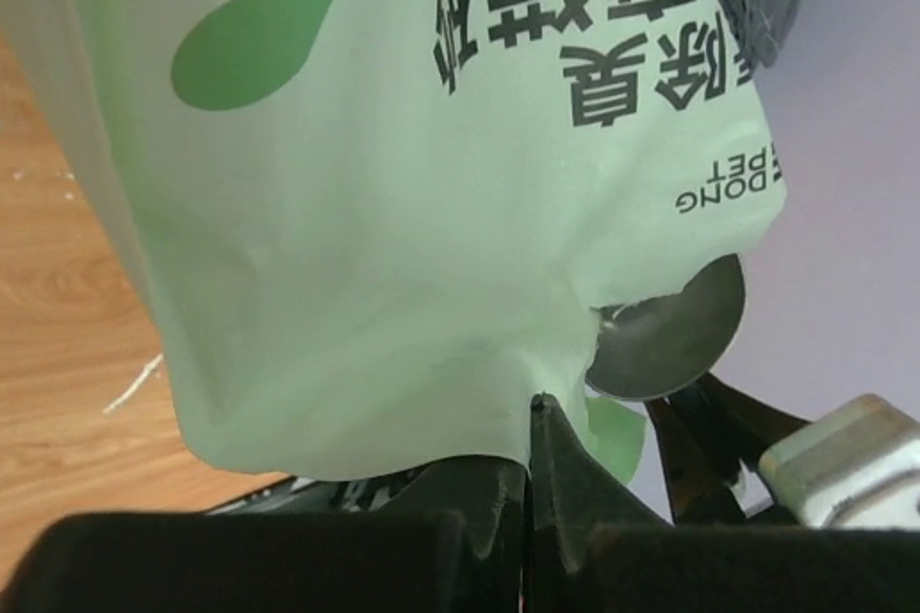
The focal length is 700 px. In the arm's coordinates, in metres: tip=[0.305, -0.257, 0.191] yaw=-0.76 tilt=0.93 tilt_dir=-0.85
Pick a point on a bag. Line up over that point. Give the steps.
Bag: at (254, 40)
Where the gripper would land: (71, 85)
Gap right in the picture ≈ -0.005 m, after correcting for the viewing angle (in raw pixels, the point is right of the landing spot)
Gap up in the picture ≈ 0.068 m
Picture right, in the arm's axes = (cos(yaw), sin(yaw)) = (cos(-0.76), sin(-0.76)) = (0.725, -0.689)
Picture up, in the arm's axes = (-sin(yaw), cos(yaw)) = (0.689, 0.725)
Move = gap right × picture right + gap up × picture up = -0.005 × (0.725, -0.689) + 0.068 × (0.689, 0.725) = (0.043, 0.053) m
Goal = tip + move = (0.305, -0.257) + (0.043, 0.053) = (0.348, -0.204) m
Distance to move = √(0.043² + 0.053²) = 0.068 m
Lined up to begin with (within 0.02 m)? 0.068 ≥ 0.02, so no
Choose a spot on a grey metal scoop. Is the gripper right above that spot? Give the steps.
Grey metal scoop: at (660, 343)
Where the gripper would land: (71, 85)
Gap right in the picture ≈ 0.118 m
Gap up in the picture ≈ -0.128 m
Picture right, in the arm's axes = (cos(yaw), sin(yaw)) = (cos(-0.76), sin(-0.76)) = (0.725, -0.689)
Picture up, in the arm's axes = (-sin(yaw), cos(yaw)) = (0.689, 0.725)
Move = gap right × picture right + gap up × picture up = 0.118 × (0.725, -0.689) + (-0.128) × (0.689, 0.725) = (-0.003, -0.174) m
Goal = tip + move = (0.305, -0.257) + (-0.003, -0.174) = (0.302, -0.431) m
Distance to move = √((-0.003)² + (-0.174)²) = 0.174 m
Lined up (within 0.02 m)? 0.174 ≥ 0.02, so no
